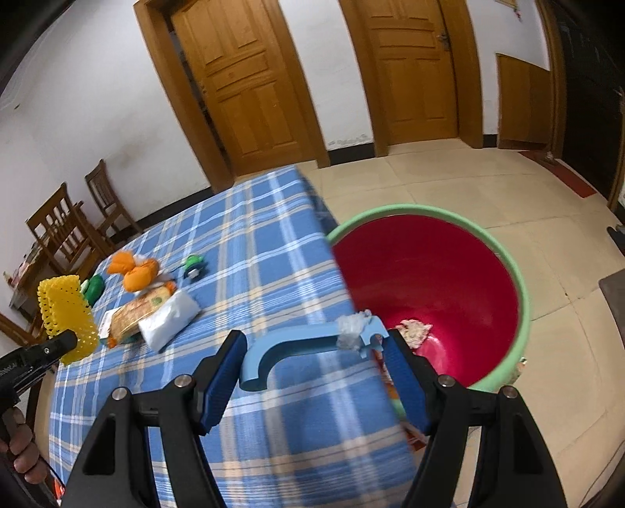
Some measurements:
When you look at this photo, can you tell me which of the two, the spot at pixel (366, 129) or the white bag seen at (168, 318), is positioned farther away from the camera that took it? Reply in plain English.
Answer:
Probably the spot at pixel (366, 129).
Taking depth into account, what's the distance between the white bag seen at (168, 318) and the spot at pixel (286, 142)? Reply in plain English.
Answer:
Roughly 6.3 feet.
How far do you reckon the spot at pixel (138, 220) is from the spot at pixel (251, 88)? Reply in plain English.
Answer:
Roughly 5.6 feet.
How far away does the spot at pixel (323, 166) sit from the point where this was shot? Reply in plain English.
Answer:
The depth is 5.6 feet.
How far are the spot at pixel (323, 166) and the spot at pixel (247, 362) from each other? Reply in plain English.
Answer:
5.9 feet or so.
depth of the spot at pixel (247, 362)
Reply in plain English.
Answer:
0.3 feet.
I'd like to know which is nearer the camera: the spot at pixel (251, 88) or the spot at pixel (234, 278). Reply in plain English.
Answer:
The spot at pixel (234, 278).
